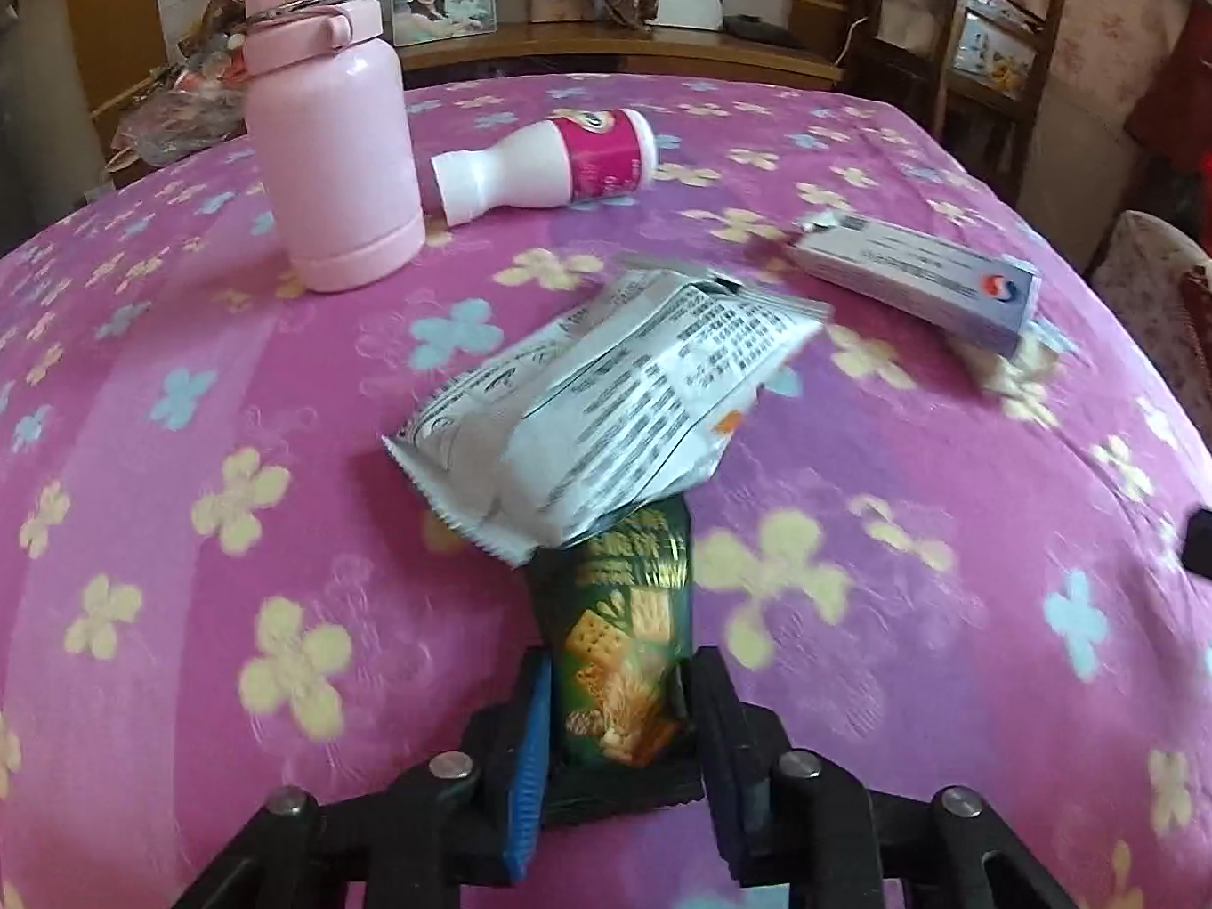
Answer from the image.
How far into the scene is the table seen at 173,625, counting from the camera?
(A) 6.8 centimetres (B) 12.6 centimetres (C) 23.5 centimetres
B
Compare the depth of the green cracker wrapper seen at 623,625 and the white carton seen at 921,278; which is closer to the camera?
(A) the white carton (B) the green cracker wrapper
B
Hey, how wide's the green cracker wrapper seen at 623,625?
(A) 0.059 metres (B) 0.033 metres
B
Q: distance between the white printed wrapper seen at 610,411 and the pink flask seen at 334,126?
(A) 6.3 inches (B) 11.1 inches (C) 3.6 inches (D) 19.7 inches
A
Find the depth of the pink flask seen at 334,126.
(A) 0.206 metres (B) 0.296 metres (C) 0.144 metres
C
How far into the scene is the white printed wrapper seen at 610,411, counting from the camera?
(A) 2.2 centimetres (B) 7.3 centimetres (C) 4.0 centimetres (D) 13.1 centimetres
D
